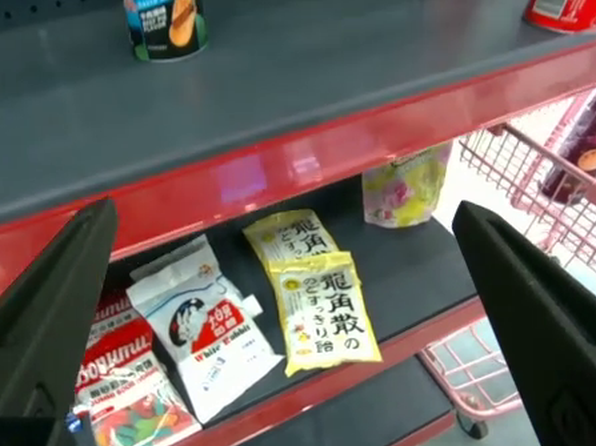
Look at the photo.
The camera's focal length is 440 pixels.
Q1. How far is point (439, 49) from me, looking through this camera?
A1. 35.5 cm

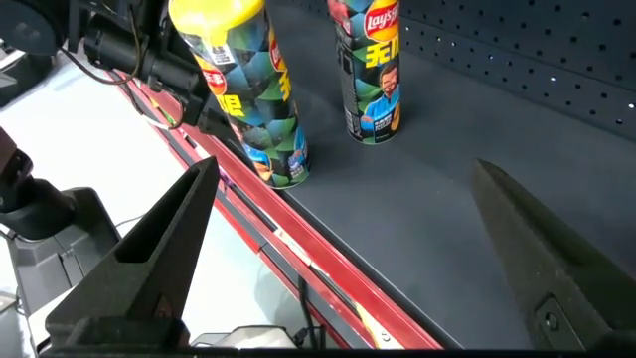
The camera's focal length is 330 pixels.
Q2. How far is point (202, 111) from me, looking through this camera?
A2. 39.4 cm

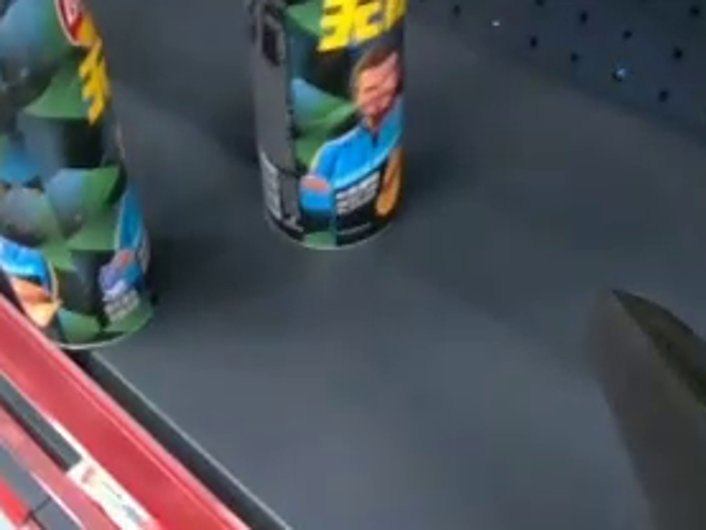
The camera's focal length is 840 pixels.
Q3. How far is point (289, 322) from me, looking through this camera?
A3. 37.9 cm

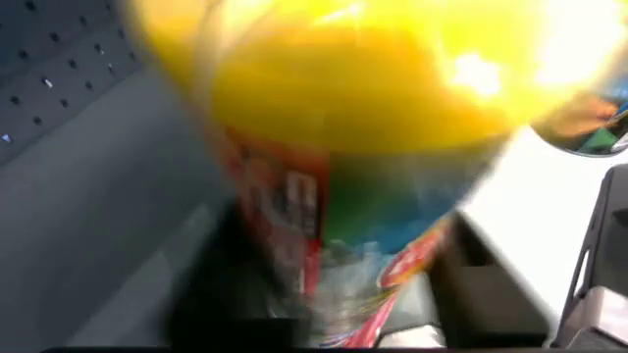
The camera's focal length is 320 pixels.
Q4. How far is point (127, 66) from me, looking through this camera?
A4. 30.2 cm

